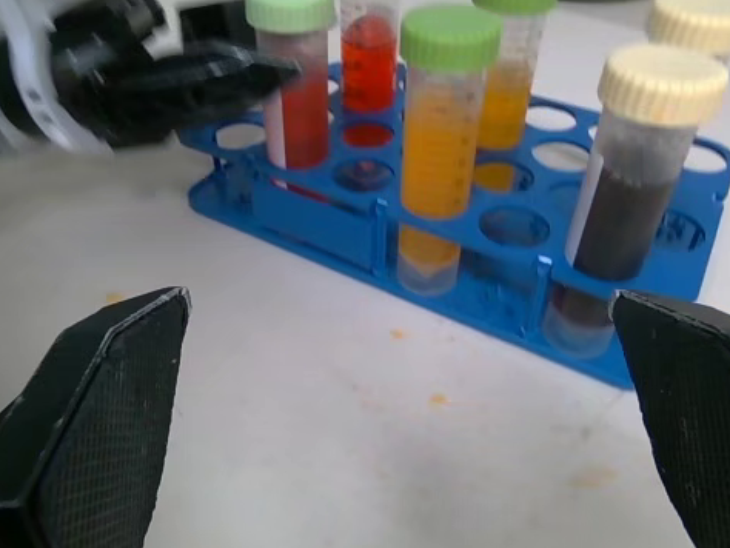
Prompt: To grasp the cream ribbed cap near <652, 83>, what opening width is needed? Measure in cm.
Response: 4 cm.

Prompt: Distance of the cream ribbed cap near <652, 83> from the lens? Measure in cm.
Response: 19 cm.

